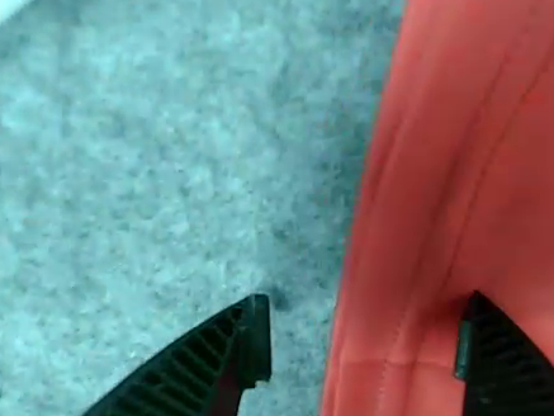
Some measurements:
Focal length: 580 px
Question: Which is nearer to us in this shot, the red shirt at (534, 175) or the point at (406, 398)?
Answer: red shirt at (534, 175)

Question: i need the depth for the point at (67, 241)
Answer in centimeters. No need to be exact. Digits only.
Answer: 12

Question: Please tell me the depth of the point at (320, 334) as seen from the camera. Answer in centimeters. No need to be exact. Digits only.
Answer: 13

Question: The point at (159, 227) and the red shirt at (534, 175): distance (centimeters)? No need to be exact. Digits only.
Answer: 7

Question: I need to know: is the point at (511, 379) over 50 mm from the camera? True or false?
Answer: True.

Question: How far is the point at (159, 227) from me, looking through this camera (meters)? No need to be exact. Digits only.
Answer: 0.12

